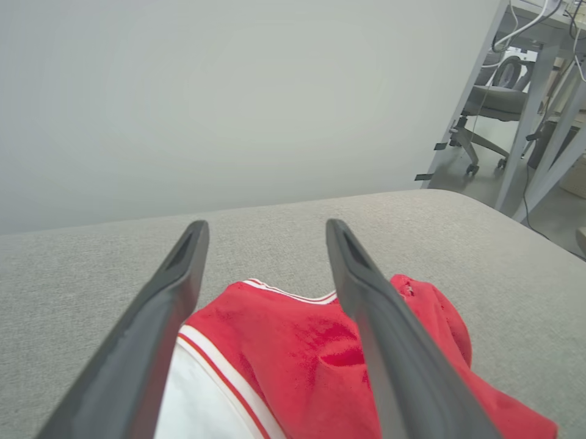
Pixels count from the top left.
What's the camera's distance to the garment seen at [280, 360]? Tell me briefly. 19.2 centimeters.
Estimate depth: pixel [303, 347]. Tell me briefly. Maybe 19.5 centimeters.
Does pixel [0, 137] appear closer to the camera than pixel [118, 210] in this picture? Yes
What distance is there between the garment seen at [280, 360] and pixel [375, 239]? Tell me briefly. About 28.0 centimeters, straight-line.
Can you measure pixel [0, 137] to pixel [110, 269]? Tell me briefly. About 38.8 centimeters, straight-line.
